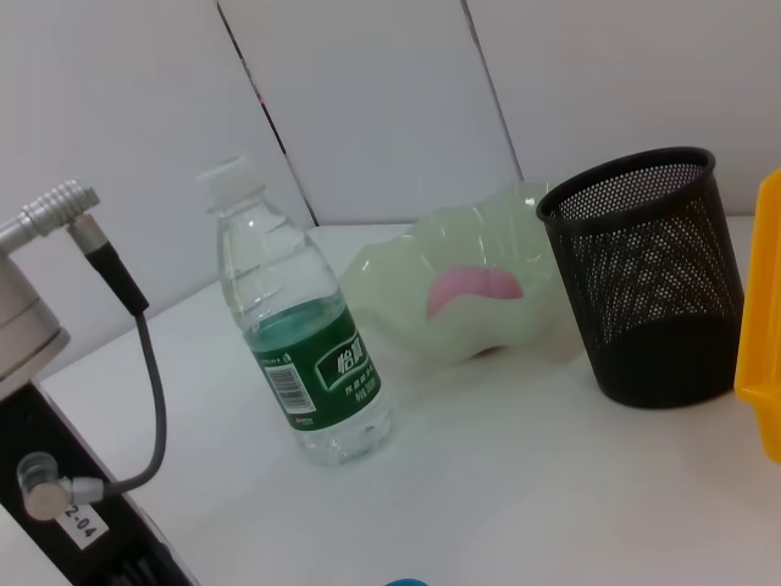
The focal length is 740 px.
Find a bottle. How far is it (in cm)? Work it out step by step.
Position in the image: (306, 354)
Edges: (219, 166), (362, 453)
Size in the image = √((362 - 219)² + (453 - 166)²) = 321 px
Physical size ≈ 17.6 cm
Depth = focal length × physical size / size in the image = 740 × 17.6 / 321 = 40.6 cm
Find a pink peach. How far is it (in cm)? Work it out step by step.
Position in the image: (476, 292)
Edges: (429, 294), (515, 277)
Size in the image = √((515 - 429)² + (294 - 277)²) = 88 px
Physical size ≈ 5.6 cm
Depth = focal length × physical size / size in the image = 740 × 5.6 / 88 = 47.1 cm
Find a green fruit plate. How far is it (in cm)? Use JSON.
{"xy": [391, 287], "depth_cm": 56.8}
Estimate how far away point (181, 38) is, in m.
0.879
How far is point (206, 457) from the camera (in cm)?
49.5
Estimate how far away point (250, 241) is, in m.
0.387
